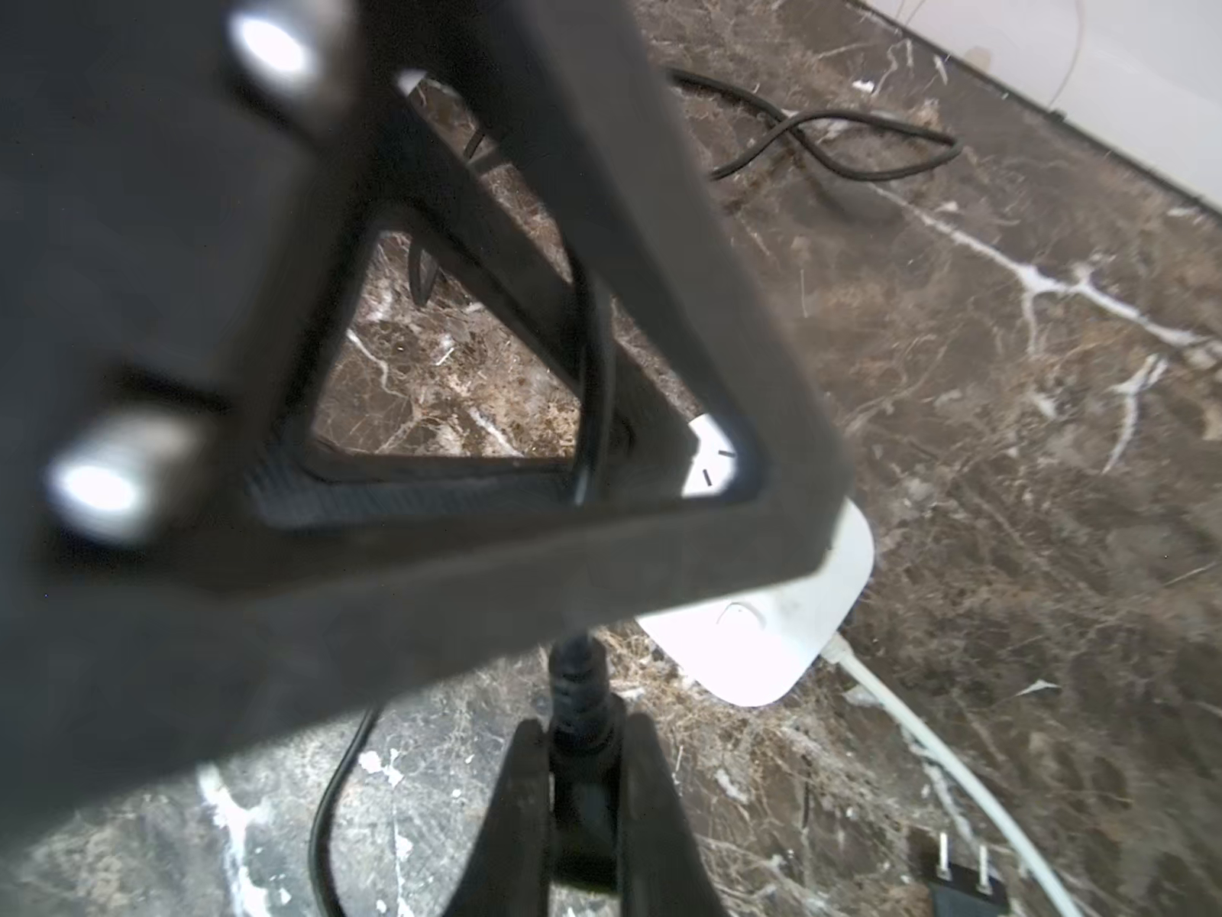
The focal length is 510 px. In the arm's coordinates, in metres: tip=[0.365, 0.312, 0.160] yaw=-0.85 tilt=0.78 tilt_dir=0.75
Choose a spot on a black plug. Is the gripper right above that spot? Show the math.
Black plug: at (578, 795)
Where the gripper would land: (586, 749)
Offset right in the picture ≈ -0.001 m
Offset up in the picture ≈ -0.003 m
Picture right, in the arm's axes = (cos(yaw), sin(yaw)) = (cos(-0.85), sin(-0.85)) = (0.660, -0.751)
Picture up, in the arm's axes = (-sin(yaw), cos(yaw)) = (0.751, 0.660)
Move = offset right * picture right + offset up * picture up = -0.001 * (0.660, -0.751) + (-0.003) * (0.751, 0.660) = (-0.003, -0.001) m
Goal = tip + move = (0.365, 0.312) + (-0.003, -0.001) = (0.362, 0.311) m
Length of the move = sqrt((-0.003)^2 + (-0.001)^2) = 0.003 m
Lined up (within 0.02 m)? 0.003 < 0.02, so yes
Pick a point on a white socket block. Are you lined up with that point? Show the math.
White socket block: at (765, 626)
Where the gripper would land: (586, 749)
Offset right in the picture ≈ 0.069 m
Offset up in the picture ≈ 0.023 m
Picture right, in the arm's axes = (cos(yaw), sin(yaw)) = (cos(-0.85), sin(-0.85)) = (0.660, -0.751)
Picture up, in the arm's axes = (-sin(yaw), cos(yaw)) = (0.751, 0.660)
Move = offset right * picture right + offset up * picture up = 0.069 * (0.660, -0.751) + 0.023 * (0.751, 0.660) = (0.063, -0.037) m
Goal = tip + move = (0.365, 0.312) + (0.063, -0.037) = (0.428, 0.275) m
Length of the move = sqrt(0.063^2 + (-0.037)^2) = 0.073 m
Lined up (within 0.02 m)? 0.073 >= 0.02, so no
